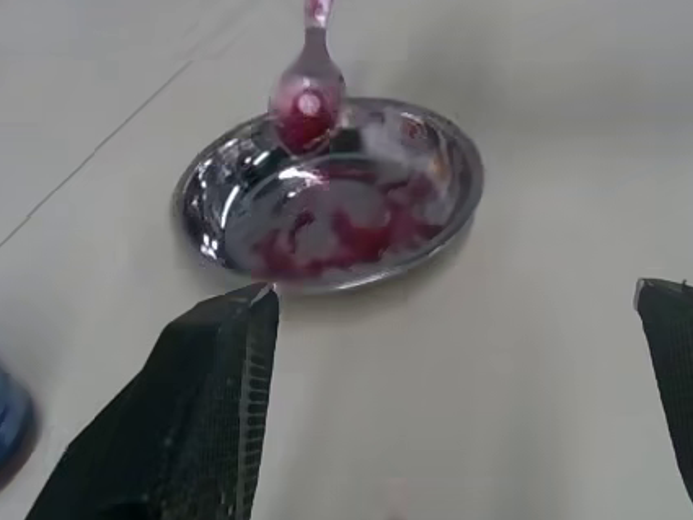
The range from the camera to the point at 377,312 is 10.4 in.
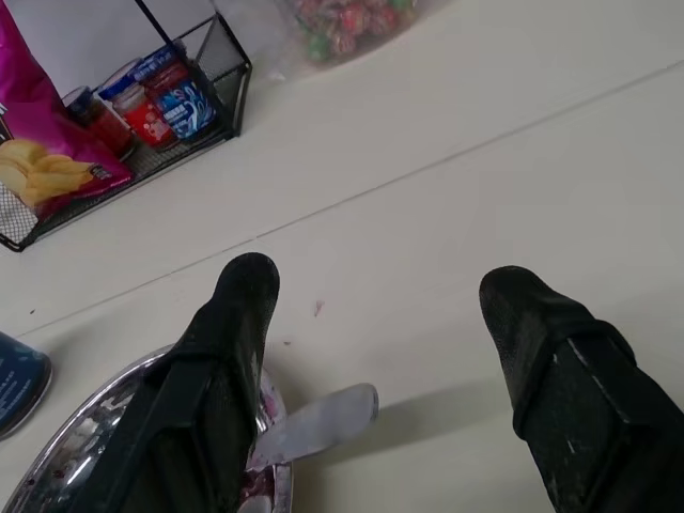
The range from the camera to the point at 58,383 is 10.6 in.
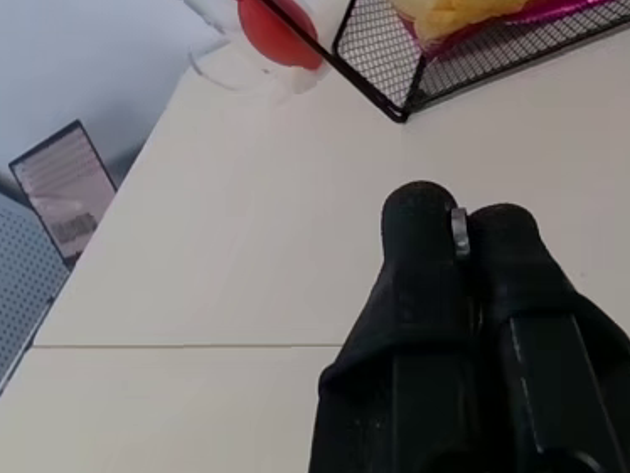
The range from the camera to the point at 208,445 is 15.1 in.
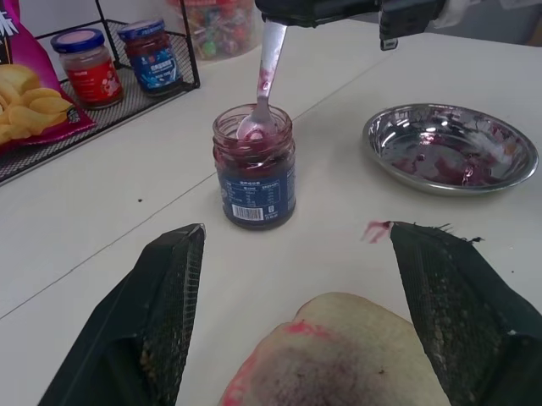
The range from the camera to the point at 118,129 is 15.5 in.
